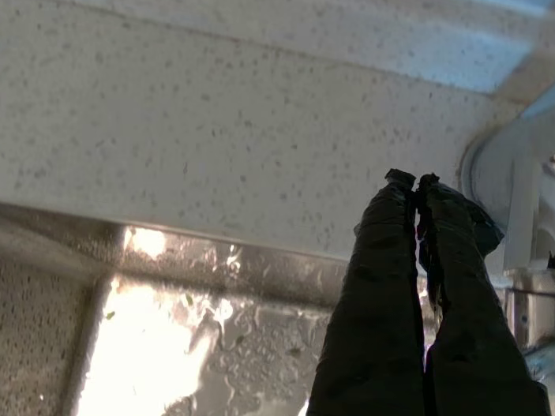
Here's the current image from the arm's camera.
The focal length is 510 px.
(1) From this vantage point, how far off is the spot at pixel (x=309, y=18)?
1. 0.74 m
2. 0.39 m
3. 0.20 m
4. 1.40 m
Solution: 3.
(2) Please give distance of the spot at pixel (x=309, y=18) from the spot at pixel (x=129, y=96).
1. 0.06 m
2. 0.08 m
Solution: 2.
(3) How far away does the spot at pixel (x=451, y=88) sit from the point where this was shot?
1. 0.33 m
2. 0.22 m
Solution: 2.
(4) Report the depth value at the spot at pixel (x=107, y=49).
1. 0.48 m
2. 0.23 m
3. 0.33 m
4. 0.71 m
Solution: 2.
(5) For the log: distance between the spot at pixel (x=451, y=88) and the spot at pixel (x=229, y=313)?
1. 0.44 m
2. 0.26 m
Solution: 2.
